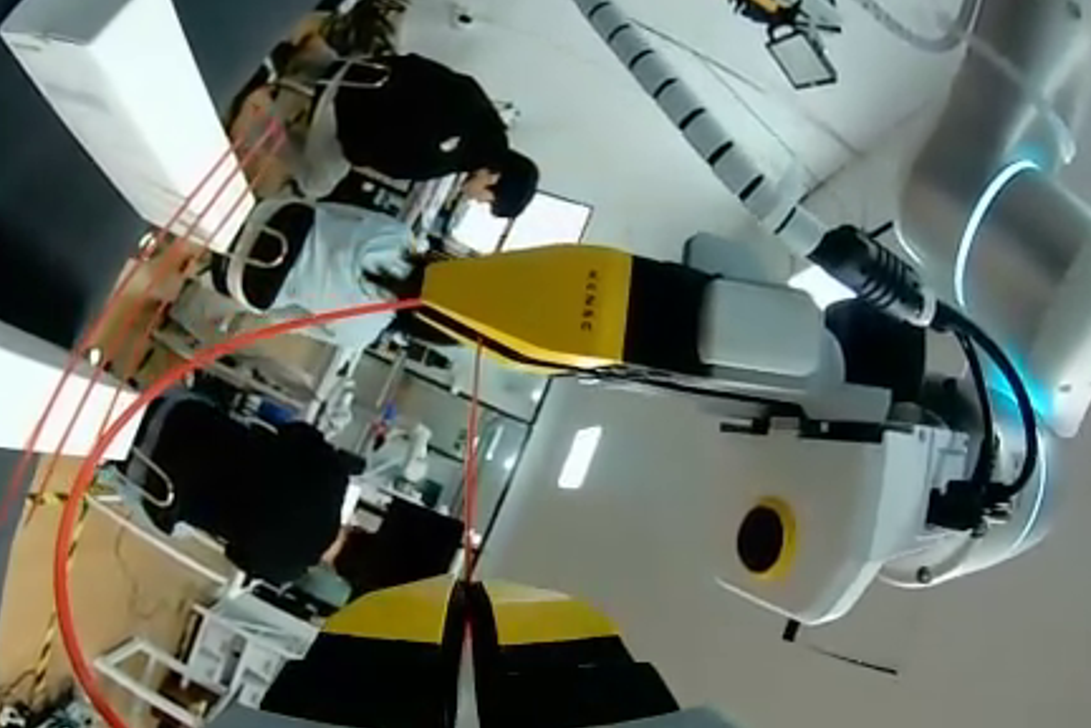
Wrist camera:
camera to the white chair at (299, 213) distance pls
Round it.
Approximately 1.36 m

